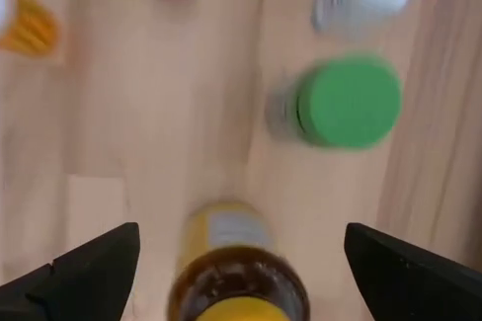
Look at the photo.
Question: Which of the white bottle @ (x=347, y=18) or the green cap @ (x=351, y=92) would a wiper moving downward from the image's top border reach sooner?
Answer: the white bottle

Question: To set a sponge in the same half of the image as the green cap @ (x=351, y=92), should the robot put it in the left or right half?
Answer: right

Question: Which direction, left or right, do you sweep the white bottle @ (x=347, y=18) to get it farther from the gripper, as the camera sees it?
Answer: right

